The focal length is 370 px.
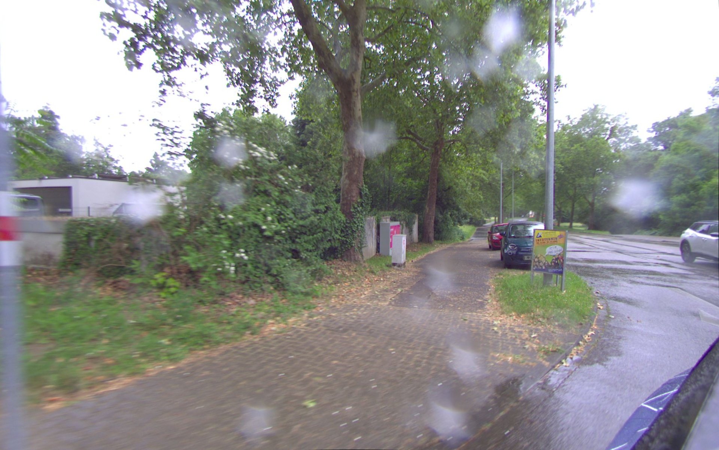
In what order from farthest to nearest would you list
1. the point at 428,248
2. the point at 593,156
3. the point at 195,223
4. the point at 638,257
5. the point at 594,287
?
the point at 593,156 > the point at 428,248 > the point at 638,257 > the point at 594,287 > the point at 195,223

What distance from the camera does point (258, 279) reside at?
6792mm

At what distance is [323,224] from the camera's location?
8.63 metres

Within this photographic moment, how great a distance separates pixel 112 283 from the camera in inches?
231

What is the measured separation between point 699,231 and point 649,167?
1733 inches

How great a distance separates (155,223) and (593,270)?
12477mm

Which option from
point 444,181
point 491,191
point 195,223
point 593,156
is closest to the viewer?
point 195,223

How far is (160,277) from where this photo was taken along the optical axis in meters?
5.56

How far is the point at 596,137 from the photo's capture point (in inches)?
2103

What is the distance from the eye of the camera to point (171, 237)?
5698 mm

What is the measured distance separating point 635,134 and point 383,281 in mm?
66902

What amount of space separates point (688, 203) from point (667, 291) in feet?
124

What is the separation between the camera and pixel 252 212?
6373 mm

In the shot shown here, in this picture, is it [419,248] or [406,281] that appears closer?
[406,281]

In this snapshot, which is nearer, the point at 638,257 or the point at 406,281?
the point at 406,281

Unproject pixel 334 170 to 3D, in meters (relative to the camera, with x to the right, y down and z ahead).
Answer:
(-0.44, -1.09, 8.30)

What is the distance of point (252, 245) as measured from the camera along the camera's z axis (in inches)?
258

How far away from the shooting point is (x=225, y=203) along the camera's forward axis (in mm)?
6506

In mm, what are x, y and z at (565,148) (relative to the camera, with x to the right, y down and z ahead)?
(33622, -11108, 59340)

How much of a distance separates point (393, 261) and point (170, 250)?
6.87 metres

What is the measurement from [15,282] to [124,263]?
1.45 m

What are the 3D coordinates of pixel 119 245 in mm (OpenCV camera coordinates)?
(-3713, 383, 5873)

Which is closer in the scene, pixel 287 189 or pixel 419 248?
pixel 287 189
